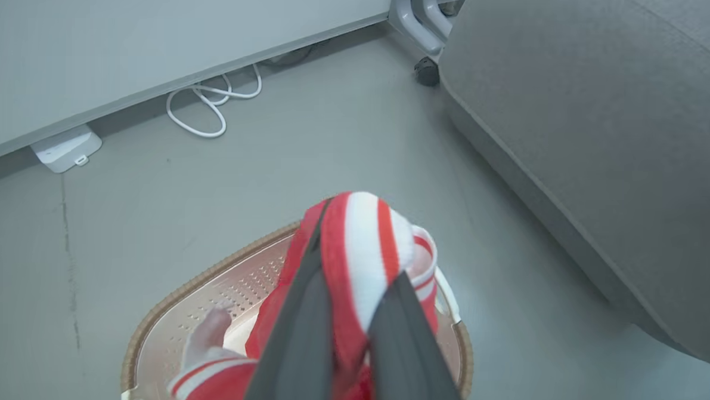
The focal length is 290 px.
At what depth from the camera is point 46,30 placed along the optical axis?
34.7 cm

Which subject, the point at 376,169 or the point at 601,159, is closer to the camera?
the point at 601,159

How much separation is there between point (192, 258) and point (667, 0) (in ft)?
2.106

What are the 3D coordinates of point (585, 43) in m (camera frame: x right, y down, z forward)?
(0.238, -0.162, 0.282)

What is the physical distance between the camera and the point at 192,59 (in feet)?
1.598

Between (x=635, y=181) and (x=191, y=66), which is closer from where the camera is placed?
(x=635, y=181)

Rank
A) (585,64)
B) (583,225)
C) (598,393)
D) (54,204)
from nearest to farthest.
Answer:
(585,64), (583,225), (598,393), (54,204)

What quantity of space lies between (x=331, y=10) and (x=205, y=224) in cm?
46.7

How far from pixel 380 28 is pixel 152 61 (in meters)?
0.524

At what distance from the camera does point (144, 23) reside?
40.6 centimetres

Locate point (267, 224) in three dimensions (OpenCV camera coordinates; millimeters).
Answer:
(-142, 40, 482)

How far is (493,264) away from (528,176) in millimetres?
156

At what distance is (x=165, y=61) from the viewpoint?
1.531 feet

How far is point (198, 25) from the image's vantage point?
44.9cm

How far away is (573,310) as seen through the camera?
44.9 cm

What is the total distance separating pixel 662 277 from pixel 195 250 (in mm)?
603

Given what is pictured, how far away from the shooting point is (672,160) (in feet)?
0.840

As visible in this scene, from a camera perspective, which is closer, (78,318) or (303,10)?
(78,318)

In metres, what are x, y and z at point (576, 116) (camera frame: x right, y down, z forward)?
(0.249, -0.094, 0.315)

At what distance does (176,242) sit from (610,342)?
68.5 cm

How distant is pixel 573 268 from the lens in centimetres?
48.0

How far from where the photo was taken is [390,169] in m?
0.545

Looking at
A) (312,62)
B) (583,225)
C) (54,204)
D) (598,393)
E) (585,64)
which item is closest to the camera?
(585,64)
